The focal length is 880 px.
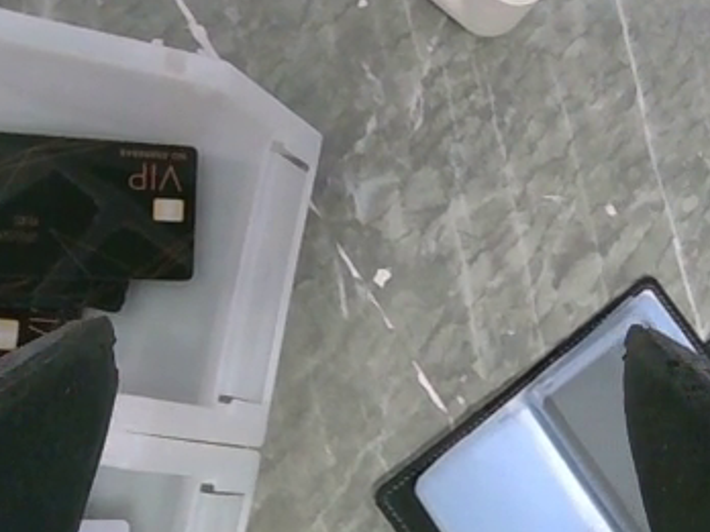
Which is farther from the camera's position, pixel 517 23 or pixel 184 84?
pixel 517 23

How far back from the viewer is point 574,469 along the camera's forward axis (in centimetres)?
36.0

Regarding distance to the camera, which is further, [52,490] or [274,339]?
[274,339]

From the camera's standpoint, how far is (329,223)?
1.207ft

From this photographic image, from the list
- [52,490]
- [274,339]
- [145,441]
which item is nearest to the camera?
[52,490]

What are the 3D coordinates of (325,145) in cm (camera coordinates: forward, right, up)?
(37.2, -1.2, 5.1)

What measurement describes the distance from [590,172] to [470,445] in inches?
5.34

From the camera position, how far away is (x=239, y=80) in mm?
294

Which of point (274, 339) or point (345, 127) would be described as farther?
point (345, 127)

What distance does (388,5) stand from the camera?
388 mm

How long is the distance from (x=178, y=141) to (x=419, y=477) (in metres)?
0.16

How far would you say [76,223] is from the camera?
0.34 metres

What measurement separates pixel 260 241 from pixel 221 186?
48mm

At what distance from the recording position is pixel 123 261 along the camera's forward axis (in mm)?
338

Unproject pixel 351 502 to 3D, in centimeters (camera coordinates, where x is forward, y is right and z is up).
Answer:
(35.3, -0.1, -9.4)

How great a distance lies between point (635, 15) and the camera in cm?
41.2

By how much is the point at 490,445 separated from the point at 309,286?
0.10 m

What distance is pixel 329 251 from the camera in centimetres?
36.6

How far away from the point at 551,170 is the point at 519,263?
0.05 metres

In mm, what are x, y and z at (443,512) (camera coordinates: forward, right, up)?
(345, 35, -96)

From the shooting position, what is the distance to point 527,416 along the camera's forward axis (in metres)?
0.36

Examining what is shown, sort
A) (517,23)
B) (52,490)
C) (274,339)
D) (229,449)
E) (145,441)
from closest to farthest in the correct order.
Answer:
(52,490) → (145,441) → (229,449) → (274,339) → (517,23)

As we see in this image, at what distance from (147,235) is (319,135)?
0.249 ft
